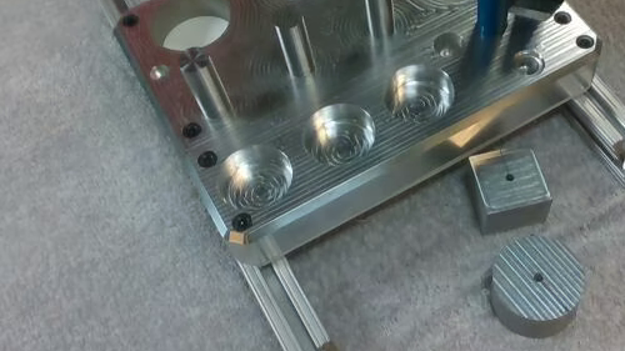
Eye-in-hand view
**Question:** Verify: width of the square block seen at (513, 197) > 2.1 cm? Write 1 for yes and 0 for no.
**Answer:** 1

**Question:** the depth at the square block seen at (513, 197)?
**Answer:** 43.2 cm

